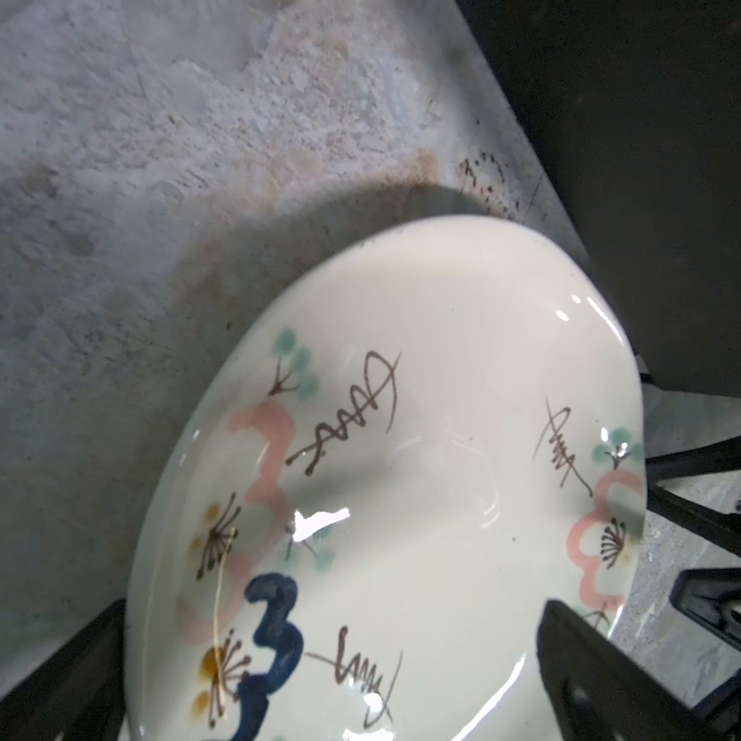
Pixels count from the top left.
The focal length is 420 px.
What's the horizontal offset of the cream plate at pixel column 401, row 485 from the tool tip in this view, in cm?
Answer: right 2.1
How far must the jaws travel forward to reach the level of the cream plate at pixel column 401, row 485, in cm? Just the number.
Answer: 4.3
